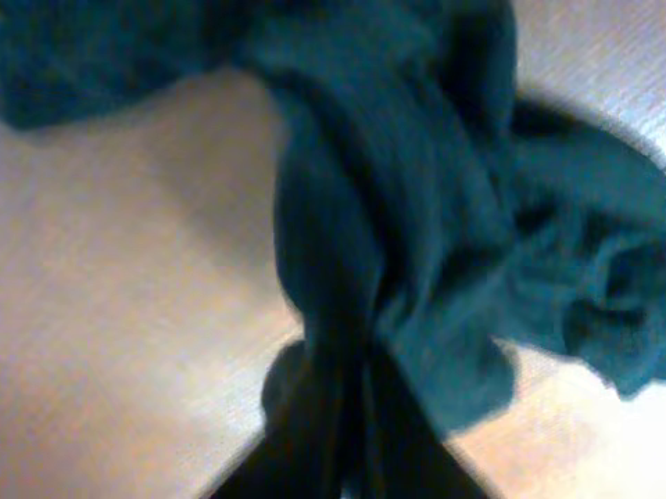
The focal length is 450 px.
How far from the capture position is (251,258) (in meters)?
0.20

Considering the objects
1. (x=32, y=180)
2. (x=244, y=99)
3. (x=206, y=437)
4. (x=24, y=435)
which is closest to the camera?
(x=244, y=99)

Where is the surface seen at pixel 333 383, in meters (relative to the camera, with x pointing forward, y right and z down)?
(0.074, 0.000, 0.022)

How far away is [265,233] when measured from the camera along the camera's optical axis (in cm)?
19.9

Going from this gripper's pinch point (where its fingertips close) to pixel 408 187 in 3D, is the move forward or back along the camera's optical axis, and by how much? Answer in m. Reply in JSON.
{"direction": "forward", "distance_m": 0.062}

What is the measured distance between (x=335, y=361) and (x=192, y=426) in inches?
7.65

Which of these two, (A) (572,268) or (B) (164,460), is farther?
(B) (164,460)

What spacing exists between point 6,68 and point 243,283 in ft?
0.43

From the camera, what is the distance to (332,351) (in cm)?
8.7

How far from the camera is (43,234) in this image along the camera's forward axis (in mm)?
219

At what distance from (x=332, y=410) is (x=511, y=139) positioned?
12.9 cm

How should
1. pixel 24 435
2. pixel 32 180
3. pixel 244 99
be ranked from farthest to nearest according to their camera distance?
pixel 24 435 → pixel 32 180 → pixel 244 99

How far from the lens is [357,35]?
15.3 cm

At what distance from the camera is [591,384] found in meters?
0.20

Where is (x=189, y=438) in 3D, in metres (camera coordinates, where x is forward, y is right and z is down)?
(0.248, -0.078, 0.103)

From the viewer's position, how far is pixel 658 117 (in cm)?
15.6

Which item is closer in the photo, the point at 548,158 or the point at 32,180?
the point at 548,158

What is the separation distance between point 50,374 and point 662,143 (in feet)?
1.01

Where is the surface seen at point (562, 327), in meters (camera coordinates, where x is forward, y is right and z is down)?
(0.182, 0.095, 0.032)

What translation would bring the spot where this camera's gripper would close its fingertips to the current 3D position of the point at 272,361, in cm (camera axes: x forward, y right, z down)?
(12.6, -3.3, 2.0)

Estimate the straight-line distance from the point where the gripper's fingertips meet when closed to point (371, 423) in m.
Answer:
0.04

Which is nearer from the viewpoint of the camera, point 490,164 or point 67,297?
point 490,164

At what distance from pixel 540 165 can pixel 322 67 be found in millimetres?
86

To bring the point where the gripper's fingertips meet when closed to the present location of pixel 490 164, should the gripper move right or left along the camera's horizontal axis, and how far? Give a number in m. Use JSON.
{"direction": "right", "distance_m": 0.054}

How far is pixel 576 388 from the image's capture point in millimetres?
198

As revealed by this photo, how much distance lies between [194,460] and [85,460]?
2.78 inches

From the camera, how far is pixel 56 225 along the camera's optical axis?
0.22 meters
